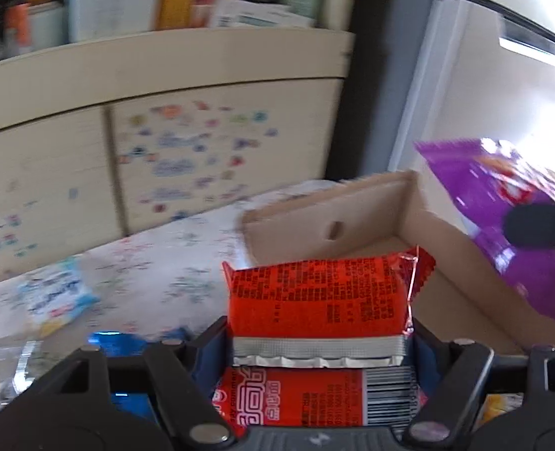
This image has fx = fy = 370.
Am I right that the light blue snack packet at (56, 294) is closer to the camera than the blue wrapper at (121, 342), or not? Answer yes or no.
no
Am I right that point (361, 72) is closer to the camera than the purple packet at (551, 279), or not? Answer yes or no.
no
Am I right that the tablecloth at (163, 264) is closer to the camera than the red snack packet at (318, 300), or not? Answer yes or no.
no
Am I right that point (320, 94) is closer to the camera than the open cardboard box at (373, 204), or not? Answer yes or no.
no
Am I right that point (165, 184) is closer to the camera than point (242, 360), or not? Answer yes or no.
no
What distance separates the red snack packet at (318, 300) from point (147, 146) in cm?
28 centimetres
